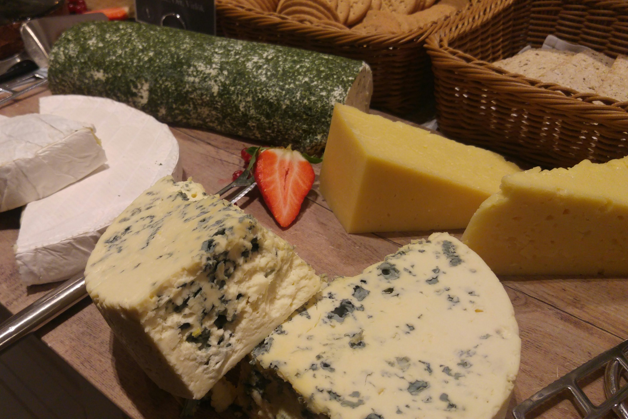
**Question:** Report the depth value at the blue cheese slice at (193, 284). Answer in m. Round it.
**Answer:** ~0.30m

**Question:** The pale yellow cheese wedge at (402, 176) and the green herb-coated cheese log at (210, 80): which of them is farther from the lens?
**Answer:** the green herb-coated cheese log

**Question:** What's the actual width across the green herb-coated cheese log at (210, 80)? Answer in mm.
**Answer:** ~85mm

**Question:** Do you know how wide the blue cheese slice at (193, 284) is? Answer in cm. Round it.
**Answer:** ~11cm

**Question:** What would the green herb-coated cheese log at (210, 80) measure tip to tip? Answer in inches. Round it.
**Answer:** ~12in

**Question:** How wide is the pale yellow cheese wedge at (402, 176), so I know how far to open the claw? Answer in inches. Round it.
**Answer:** ~3in

